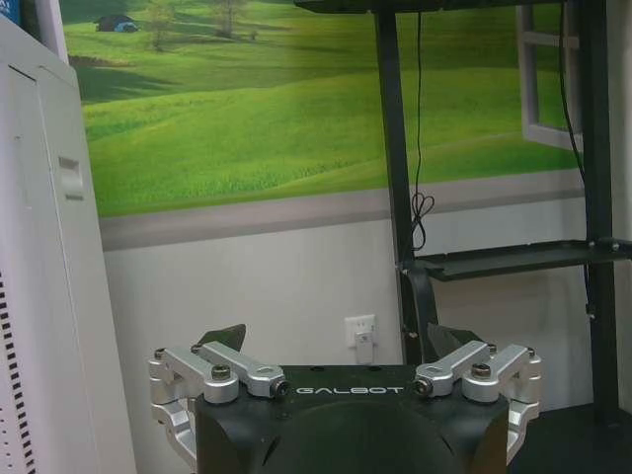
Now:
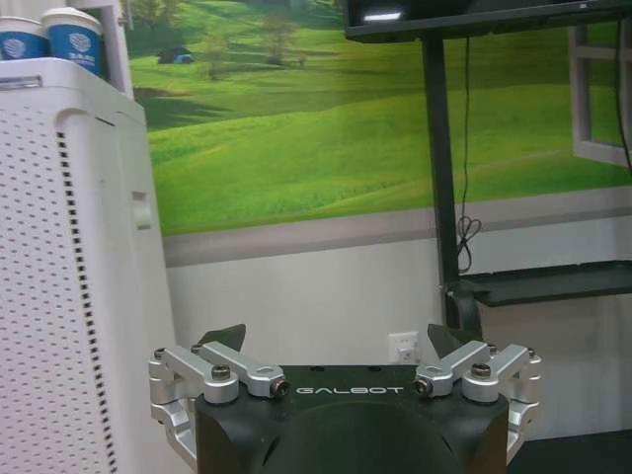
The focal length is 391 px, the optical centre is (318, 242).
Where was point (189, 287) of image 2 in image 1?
[133, 272]
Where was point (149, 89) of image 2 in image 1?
[87, 58]
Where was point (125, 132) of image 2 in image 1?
[51, 91]
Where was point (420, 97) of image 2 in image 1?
[373, 76]
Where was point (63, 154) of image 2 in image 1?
out of view
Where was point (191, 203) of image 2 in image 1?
[134, 182]
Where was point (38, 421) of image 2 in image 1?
out of view
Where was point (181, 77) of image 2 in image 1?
[122, 46]
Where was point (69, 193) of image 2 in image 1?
out of view
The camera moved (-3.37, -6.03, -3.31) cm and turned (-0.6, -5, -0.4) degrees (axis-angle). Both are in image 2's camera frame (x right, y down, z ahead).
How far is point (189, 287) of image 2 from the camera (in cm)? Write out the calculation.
In image 1: (133, 272)
Lens distortion: small
With the camera's turn undone = (133, 272) rotated by (0.6, 5, 0.4) degrees = (173, 266)
Shift in y = 266 - 287 = -21 px
Pixels from centre = 266 - 242 = 24 px
Depth = (focal length * move down - pixels from centre * move ahead) / shift = (391 * (-6.03) - 24 * (-3.31)) / (-21) = (-2357.73 - (-79.44)) / (-21) = -2278.29 / (-21) = 108.5 cm
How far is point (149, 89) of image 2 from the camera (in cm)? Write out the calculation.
In image 1: (87, 58)
Lens distortion: small
With the camera's turn undone = (87, 58) rotated by (0.6, 5, 0.4) degrees = (131, 60)
Shift in y = 60 - 89 = -29 px
Pixels from centre = 60 - 242 = -182 px
Depth = (focal length * move down - pixels from centre * move ahead) / shift = (391 * (-6.03) - (-182) * (-3.31)) / (-29) = (-2357.73 - 602.42) / (-29) = -2960.15 / (-29) = 102.1 cm
